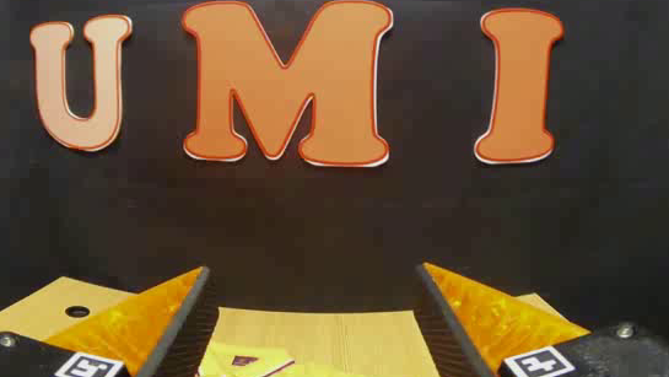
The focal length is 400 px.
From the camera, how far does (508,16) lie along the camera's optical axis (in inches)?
23.43

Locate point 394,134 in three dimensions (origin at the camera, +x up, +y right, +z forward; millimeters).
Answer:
(99, 101, 646)

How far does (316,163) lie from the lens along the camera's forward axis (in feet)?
2.162

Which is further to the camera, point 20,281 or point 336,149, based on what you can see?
point 20,281

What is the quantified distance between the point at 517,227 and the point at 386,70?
0.422 m

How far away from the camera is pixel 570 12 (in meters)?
0.595

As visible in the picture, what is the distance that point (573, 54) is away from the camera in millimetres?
614

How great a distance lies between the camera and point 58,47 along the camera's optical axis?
596 mm

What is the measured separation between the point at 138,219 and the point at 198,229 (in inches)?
5.08

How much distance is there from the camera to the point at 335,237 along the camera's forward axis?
711mm

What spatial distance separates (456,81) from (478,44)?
0.087m

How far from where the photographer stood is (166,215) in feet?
2.316

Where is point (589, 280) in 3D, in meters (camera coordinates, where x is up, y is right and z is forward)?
(-0.281, 0.583, 0.755)

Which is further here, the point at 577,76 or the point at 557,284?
the point at 557,284

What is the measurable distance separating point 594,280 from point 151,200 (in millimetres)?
977

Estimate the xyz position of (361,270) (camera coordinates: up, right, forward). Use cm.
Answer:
(-18.1, 5.2, 74.1)

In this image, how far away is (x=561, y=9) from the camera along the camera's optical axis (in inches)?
23.35

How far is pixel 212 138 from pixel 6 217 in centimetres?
56.5

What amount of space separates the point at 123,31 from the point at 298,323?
716mm

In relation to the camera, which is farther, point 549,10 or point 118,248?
point 118,248

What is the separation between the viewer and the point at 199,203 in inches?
27.31
